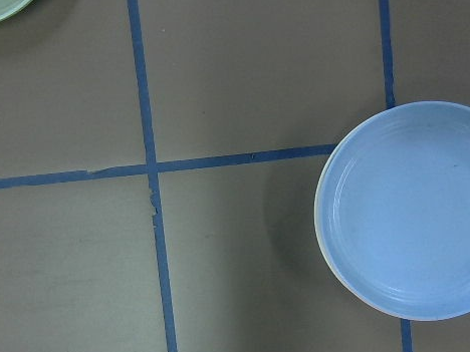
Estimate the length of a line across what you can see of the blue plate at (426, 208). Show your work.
True span ≈ 20.6 cm
Opposite edges: (427, 101), (427, 319)
Span in the image = 319 − 101 = 218 px
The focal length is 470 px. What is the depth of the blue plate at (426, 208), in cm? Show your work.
Depth = focal length × true span ÷ span in the image = 470 × 20.6 ÷ 218 = 44.4 cm
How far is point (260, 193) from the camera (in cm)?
47.0
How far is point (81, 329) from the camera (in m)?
0.48
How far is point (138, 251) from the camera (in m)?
0.47
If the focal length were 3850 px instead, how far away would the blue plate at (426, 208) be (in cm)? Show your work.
Depth = focal length × true span ÷ span in the image = 3850 × 20.6 ÷ 218 = 363.8 cm
